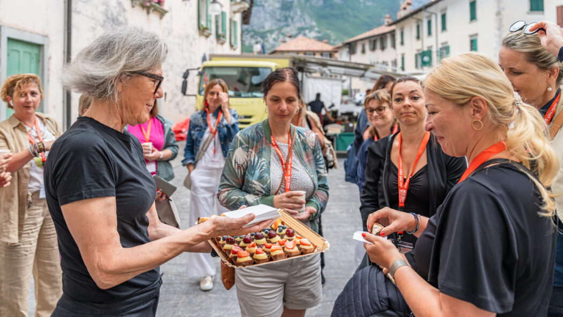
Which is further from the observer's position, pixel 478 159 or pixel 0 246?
pixel 0 246

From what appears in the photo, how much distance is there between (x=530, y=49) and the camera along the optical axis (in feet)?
7.65

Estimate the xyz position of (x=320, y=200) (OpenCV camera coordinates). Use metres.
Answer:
(0.27, 0.30, 3.12)

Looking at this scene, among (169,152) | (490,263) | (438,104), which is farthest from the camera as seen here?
(169,152)

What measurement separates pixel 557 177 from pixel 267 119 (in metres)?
1.81

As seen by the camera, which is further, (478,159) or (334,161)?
(334,161)

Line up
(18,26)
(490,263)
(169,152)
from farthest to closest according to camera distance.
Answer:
1. (18,26)
2. (169,152)
3. (490,263)

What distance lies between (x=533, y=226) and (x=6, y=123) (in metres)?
3.94

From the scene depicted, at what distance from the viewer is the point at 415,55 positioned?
1766 inches

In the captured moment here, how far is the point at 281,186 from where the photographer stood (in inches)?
117

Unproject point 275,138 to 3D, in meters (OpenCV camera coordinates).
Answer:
(-0.04, -0.14, 3.09)

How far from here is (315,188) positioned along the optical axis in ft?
10.2

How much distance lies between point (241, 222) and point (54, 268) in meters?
2.68

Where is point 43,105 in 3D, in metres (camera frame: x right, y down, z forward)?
(-4.48, -0.99, 8.38)

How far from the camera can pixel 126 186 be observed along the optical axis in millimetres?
1802

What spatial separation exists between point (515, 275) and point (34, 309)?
4295 millimetres

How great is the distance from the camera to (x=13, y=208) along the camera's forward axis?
3555mm

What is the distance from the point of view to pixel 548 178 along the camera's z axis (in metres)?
1.48

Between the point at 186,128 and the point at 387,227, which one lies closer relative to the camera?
the point at 387,227

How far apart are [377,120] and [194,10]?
15273mm

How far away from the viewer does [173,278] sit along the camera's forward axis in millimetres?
4977

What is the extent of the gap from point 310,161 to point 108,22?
956cm

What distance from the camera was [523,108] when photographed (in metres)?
1.54
